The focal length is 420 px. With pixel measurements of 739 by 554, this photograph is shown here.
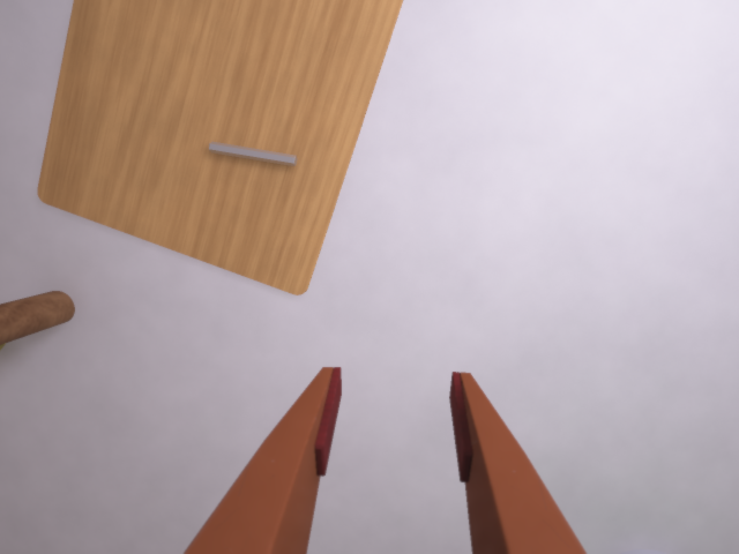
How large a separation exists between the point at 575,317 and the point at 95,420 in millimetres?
411

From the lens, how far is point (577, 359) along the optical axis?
0.323 metres

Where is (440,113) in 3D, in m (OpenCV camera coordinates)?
(0.052, -0.118, 0.303)

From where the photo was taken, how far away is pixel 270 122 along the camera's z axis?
31.6cm

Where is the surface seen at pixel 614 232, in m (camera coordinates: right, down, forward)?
(0.183, -0.033, 0.304)

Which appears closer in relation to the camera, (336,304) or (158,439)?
(336,304)

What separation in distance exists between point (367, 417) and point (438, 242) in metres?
0.155

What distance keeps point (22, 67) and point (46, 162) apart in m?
0.069

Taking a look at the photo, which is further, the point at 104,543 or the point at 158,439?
the point at 104,543

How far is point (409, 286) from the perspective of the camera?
1.076 ft

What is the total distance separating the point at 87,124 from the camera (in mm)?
332

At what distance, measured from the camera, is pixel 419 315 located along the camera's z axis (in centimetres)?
33.1

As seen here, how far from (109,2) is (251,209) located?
17.4cm

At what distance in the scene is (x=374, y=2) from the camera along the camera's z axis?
29.3cm

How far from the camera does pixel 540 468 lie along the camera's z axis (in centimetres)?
34.3

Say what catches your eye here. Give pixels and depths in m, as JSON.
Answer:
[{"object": "cylinder", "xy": [16, 319], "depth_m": 0.313}]

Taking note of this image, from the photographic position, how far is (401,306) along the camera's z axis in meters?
0.332
